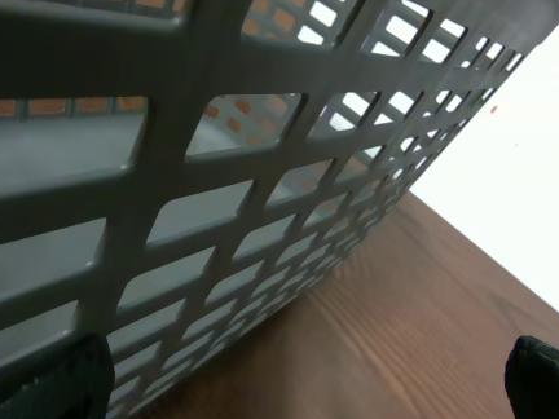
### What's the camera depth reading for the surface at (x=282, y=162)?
11.7 cm

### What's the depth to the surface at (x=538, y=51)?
52.2 cm

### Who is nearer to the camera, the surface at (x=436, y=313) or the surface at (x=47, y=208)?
the surface at (x=47, y=208)

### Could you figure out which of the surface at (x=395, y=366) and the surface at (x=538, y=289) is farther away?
the surface at (x=538, y=289)

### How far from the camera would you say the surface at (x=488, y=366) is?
39.7 cm

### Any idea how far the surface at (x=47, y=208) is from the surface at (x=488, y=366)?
43.6 cm

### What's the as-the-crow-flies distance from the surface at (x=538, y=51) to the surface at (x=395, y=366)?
45.0 cm

